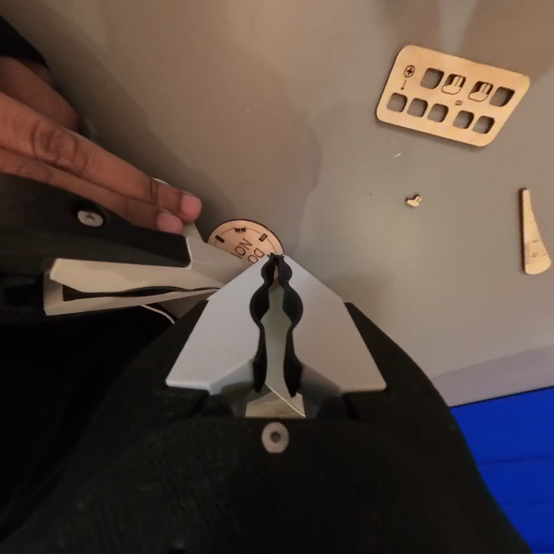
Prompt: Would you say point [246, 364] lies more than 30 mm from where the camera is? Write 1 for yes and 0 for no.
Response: 1

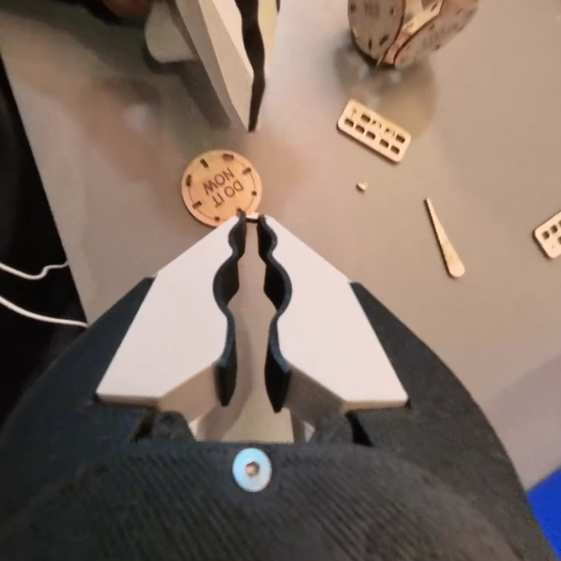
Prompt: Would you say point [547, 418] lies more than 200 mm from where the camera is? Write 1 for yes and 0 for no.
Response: 1

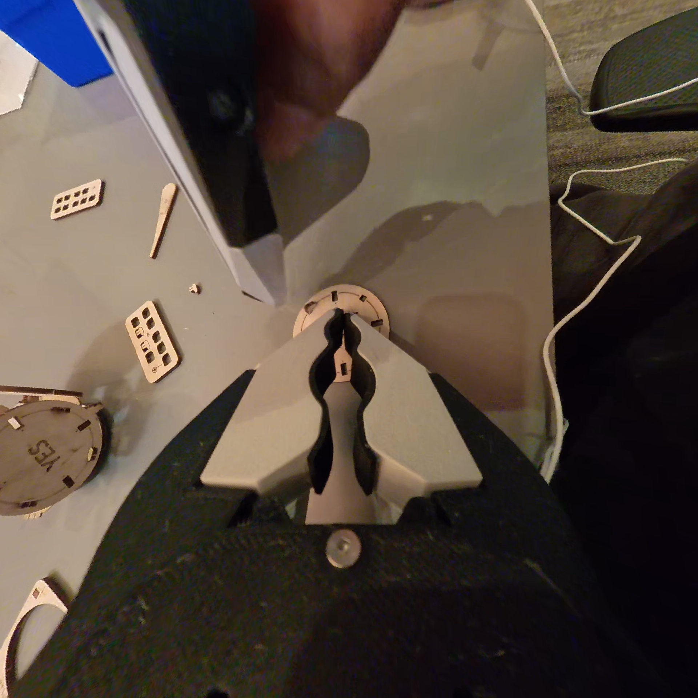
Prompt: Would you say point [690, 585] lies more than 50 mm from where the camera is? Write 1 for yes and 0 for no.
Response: 1

